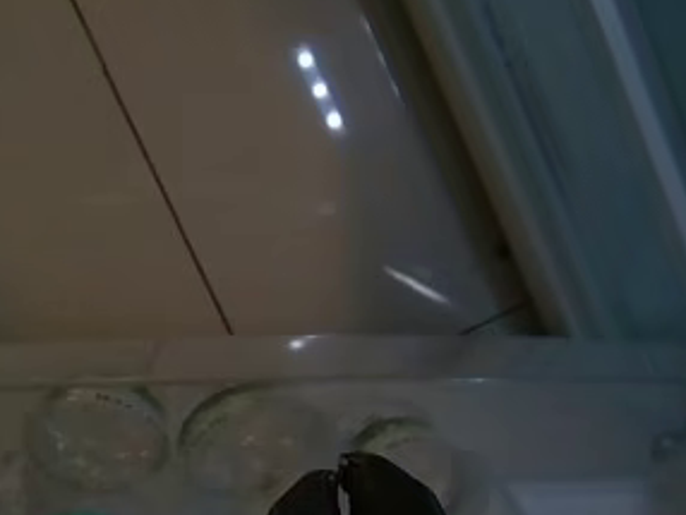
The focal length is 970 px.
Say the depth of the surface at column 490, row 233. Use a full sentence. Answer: Along the camera's viewing axis, the surface at column 490, row 233 is 851 millimeters out.
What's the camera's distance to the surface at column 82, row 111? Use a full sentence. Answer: The estimated depth of the surface at column 82, row 111 from the camera is 792 millimeters.
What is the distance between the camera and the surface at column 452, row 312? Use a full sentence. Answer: Relative to the camera, the surface at column 452, row 312 sits at a depth of 852 millimeters.
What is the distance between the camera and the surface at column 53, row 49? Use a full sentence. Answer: The camera sees the surface at column 53, row 49 at a depth of 781 millimeters.
